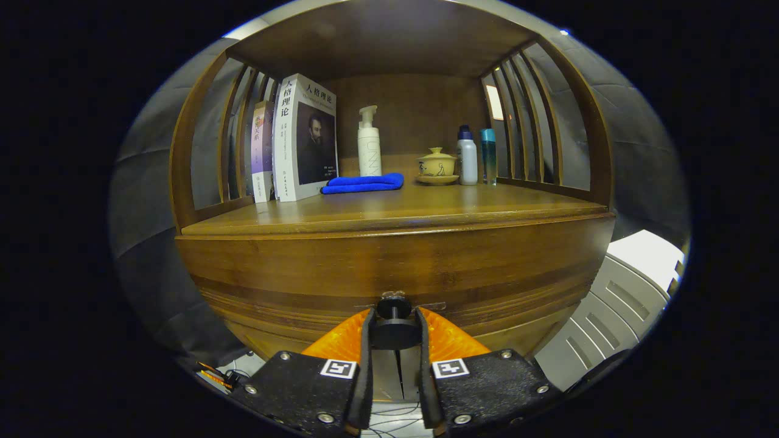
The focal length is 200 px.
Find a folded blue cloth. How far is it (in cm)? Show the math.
Pixel: (364, 183)
Edges: (323, 186), (403, 181)
Size in the image = sqrt((403 - 323)^2 + (186 - 181)^2) = 80 px
Real size: about 13.9 cm
Depth = focal length * real size / size in the image = 200 * 13.9 / 80 = 34.8 cm
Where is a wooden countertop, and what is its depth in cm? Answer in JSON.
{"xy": [395, 210], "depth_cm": 16.3}
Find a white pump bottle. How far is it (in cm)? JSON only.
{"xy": [369, 142], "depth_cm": 34.3}
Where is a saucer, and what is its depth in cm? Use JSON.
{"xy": [437, 180], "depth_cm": 35.0}
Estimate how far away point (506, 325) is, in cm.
16.1
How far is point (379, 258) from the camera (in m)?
0.14
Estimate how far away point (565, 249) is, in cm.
14.3
